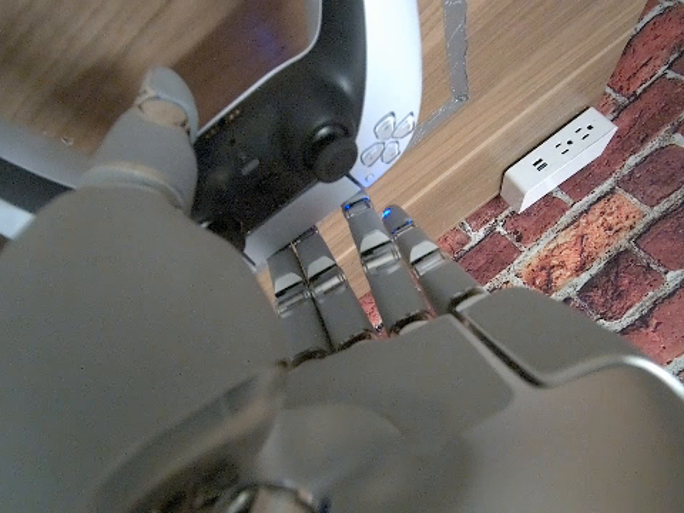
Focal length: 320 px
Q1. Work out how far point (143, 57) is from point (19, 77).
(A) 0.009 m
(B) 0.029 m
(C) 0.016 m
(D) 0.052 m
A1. (D) 0.052 m

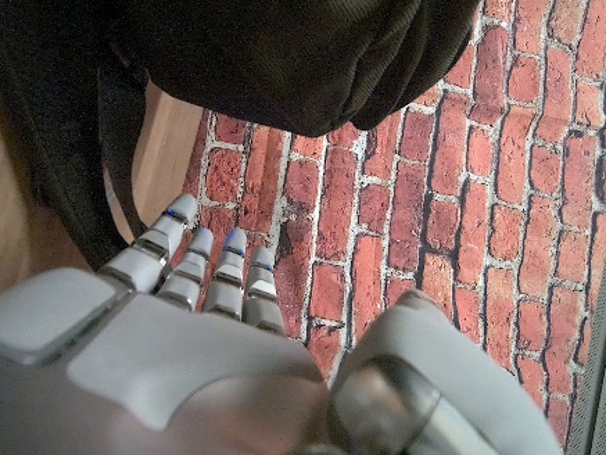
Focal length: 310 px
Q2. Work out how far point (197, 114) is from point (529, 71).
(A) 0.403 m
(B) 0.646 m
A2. (B) 0.646 m

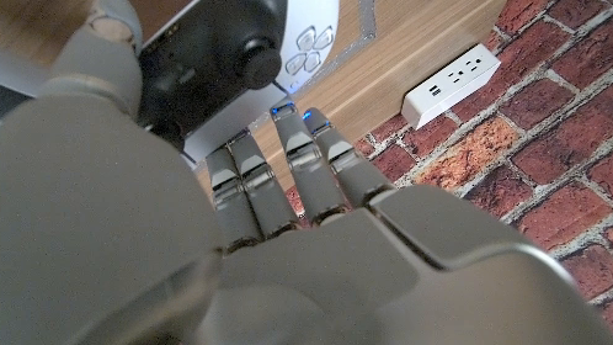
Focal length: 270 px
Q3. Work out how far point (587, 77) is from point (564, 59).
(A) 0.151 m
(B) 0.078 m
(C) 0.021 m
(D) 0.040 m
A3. (D) 0.040 m

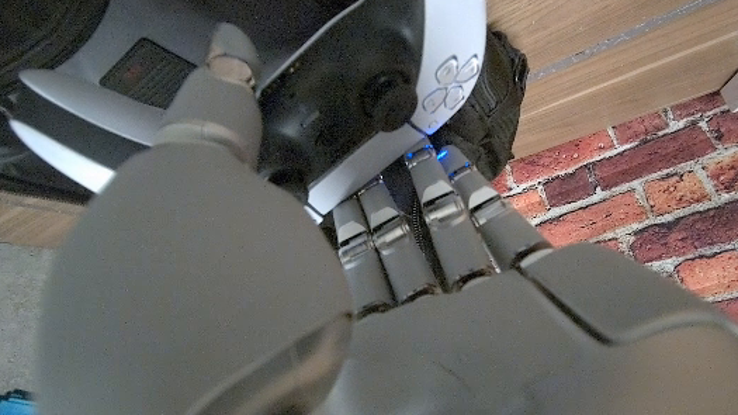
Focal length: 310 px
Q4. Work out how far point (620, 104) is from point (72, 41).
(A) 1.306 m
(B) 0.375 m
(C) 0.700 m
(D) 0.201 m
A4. (C) 0.700 m

